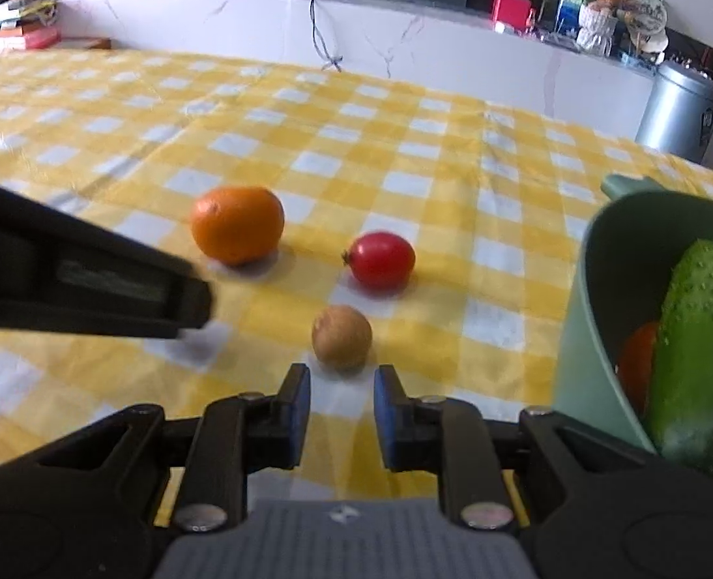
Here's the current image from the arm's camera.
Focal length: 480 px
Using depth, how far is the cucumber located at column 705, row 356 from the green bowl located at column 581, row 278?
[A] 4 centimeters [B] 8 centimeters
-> A
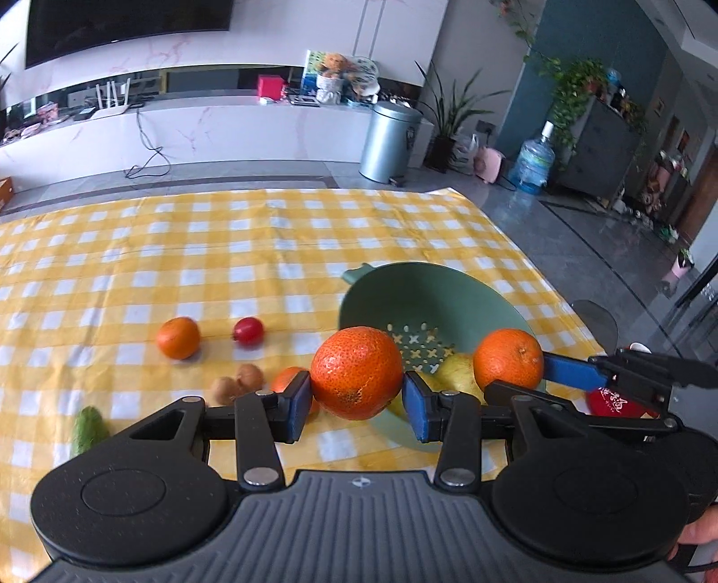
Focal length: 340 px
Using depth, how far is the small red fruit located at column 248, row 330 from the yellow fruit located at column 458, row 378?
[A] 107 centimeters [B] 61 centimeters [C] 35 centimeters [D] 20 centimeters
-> D
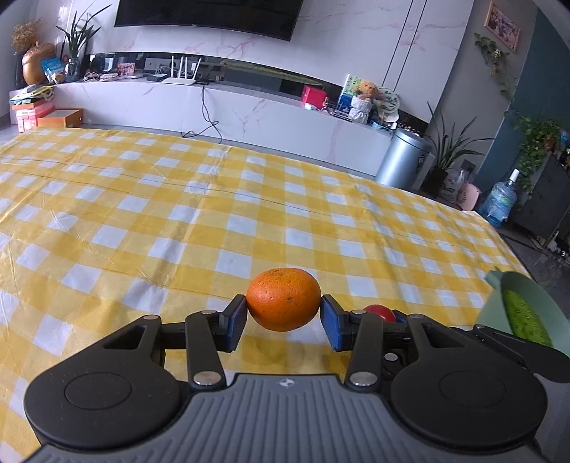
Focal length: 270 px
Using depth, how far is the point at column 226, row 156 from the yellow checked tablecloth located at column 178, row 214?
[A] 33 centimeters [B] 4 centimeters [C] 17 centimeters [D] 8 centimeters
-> C
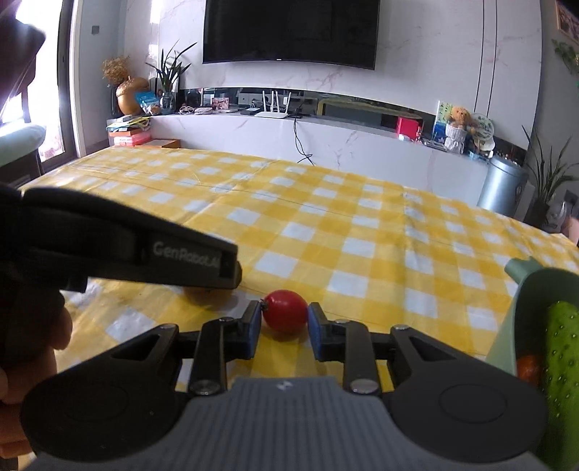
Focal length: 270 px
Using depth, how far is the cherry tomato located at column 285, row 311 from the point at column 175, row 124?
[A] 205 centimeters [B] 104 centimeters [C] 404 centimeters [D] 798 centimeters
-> A
